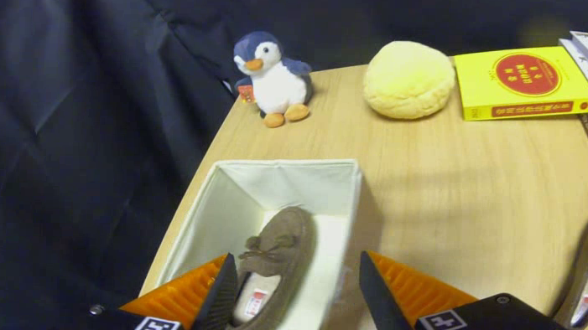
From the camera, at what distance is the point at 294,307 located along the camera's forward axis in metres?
0.341

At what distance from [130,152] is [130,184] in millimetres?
126

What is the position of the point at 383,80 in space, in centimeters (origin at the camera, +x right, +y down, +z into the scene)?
(14.7, -15.6, 41.2)

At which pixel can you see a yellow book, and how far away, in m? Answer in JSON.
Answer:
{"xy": [521, 84], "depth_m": 0.338}

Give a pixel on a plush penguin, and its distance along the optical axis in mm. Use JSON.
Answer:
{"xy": [273, 79], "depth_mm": 524}

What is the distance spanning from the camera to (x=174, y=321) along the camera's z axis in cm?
8.0

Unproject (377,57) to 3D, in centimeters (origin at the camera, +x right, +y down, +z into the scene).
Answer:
(15.3, -22.4, 45.1)

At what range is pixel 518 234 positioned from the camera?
268 mm

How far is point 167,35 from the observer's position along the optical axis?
0.781 metres

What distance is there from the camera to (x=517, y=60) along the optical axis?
36.4cm

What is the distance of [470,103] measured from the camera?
0.386 m

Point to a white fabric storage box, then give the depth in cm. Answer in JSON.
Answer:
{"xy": [330, 182], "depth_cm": 30.3}

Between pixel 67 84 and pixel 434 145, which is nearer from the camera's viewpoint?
pixel 434 145

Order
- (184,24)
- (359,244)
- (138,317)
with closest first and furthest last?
(138,317) < (359,244) < (184,24)

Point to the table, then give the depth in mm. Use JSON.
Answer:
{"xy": [472, 194], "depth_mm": 339}

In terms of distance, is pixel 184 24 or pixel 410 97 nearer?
pixel 410 97

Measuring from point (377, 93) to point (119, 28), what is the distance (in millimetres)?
870

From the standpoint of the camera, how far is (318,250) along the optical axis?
0.375 m

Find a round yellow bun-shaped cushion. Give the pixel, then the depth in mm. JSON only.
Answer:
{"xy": [408, 79], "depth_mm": 390}

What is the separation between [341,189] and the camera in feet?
1.029

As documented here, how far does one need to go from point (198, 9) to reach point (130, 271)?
103.5 centimetres

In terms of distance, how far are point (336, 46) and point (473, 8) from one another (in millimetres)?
384
